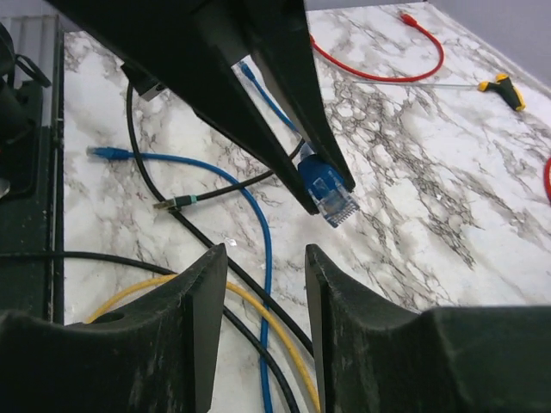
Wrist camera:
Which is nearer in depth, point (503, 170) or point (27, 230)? point (27, 230)
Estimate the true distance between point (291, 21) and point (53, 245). 323 millimeters
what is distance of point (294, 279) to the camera 318 millimeters
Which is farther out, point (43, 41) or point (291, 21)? point (43, 41)
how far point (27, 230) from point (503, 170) 546 millimeters
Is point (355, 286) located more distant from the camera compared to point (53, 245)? no
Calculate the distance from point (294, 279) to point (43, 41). 534 millimeters
